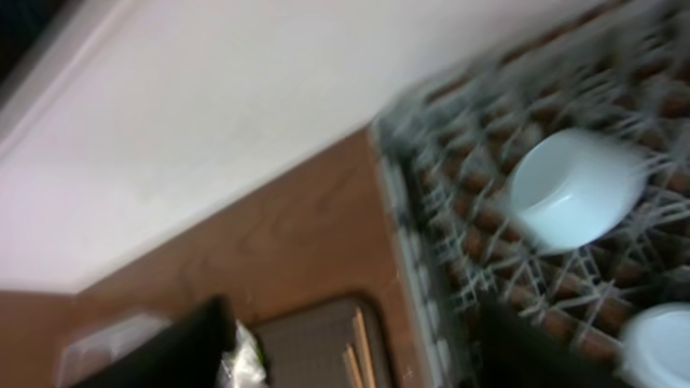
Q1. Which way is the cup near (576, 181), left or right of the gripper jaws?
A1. right

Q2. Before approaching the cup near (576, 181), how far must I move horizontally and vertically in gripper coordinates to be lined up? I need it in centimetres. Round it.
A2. right 20 cm, down 4 cm

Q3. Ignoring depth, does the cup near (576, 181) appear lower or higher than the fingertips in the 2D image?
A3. higher

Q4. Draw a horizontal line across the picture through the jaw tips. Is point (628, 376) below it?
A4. yes

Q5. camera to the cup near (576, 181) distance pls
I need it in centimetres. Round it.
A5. approx. 30 cm

